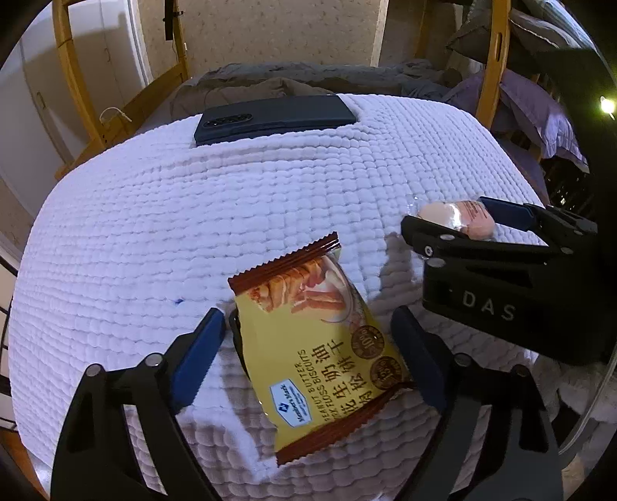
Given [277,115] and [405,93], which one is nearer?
[277,115]

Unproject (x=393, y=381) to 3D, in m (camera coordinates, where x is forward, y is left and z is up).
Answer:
(0.078, -0.034, -0.051)

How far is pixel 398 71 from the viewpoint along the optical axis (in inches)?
54.35

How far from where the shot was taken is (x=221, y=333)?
4.11 inches

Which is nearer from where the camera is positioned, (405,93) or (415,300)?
(415,300)

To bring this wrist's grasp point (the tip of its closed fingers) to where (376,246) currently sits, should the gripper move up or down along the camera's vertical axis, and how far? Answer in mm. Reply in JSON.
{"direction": "up", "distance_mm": 38}

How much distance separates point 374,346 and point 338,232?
3.14 inches

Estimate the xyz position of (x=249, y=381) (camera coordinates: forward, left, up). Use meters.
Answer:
(0.101, 0.028, -0.063)

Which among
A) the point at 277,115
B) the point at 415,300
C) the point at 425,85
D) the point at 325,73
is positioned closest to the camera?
the point at 415,300

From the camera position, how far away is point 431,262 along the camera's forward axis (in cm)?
7.8

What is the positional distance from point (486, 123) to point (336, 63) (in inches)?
67.97

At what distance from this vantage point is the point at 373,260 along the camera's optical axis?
138 mm

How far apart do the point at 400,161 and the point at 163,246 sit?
203 millimetres

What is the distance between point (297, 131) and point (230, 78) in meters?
1.23

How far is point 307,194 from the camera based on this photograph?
164 mm

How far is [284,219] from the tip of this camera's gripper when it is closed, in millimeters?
61

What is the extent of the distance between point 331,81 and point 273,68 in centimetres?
59.8

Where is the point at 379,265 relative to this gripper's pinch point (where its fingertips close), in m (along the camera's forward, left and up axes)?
(0.006, -0.044, 0.027)

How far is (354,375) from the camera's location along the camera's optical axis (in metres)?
0.08

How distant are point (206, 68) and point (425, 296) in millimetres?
2400

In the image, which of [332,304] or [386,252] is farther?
[386,252]

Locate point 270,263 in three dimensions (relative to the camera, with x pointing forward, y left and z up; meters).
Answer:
(0.108, 0.016, -0.005)

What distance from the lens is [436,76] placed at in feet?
3.31

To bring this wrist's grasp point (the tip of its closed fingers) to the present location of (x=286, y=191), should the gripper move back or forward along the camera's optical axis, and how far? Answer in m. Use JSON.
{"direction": "forward", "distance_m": 0.035}

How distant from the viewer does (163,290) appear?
12.4 cm

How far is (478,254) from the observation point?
0.252 ft

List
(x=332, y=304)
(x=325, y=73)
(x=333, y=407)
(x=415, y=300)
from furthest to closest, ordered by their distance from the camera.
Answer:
(x=325, y=73), (x=415, y=300), (x=332, y=304), (x=333, y=407)
